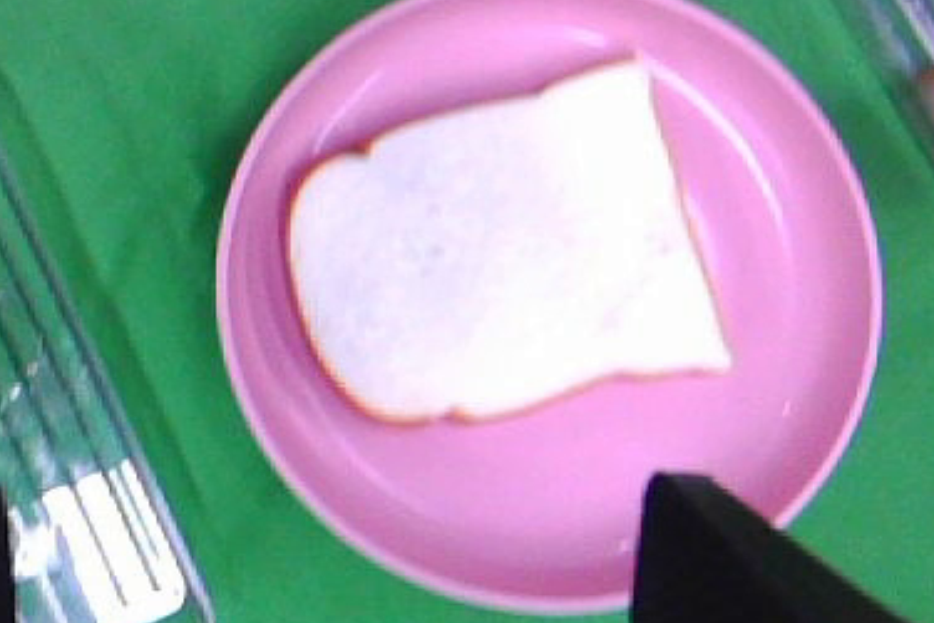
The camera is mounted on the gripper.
the bread located at (x=500, y=259) offset left or right of the jaws ... 0.06 m to the right
L/R offset from the gripper to the plate located at (x=510, y=515) ... 0.07 m to the right
the bread located at (x=500, y=259) depth along approach from the fingertips ... 0.26 m
